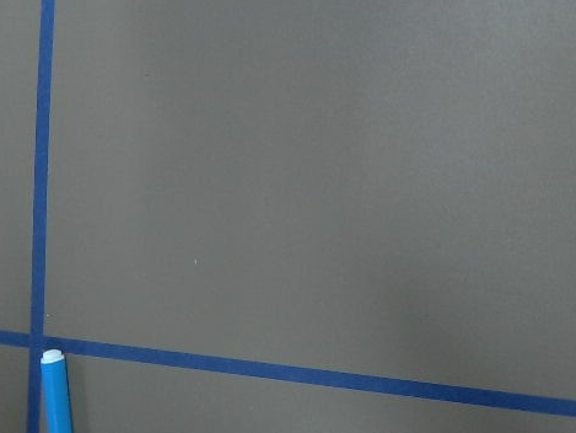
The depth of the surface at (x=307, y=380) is 36.6 cm.
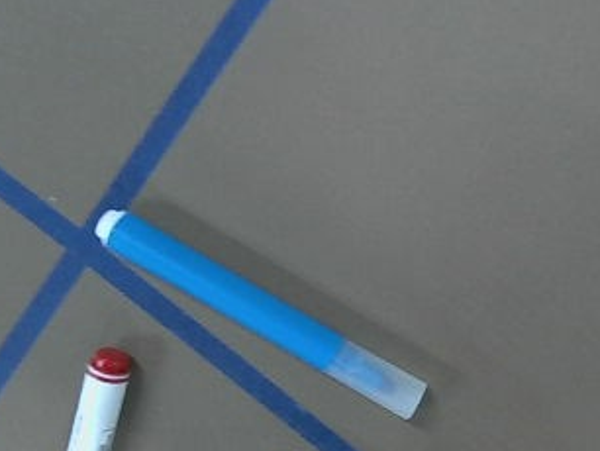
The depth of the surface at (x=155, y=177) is 34.1 cm.
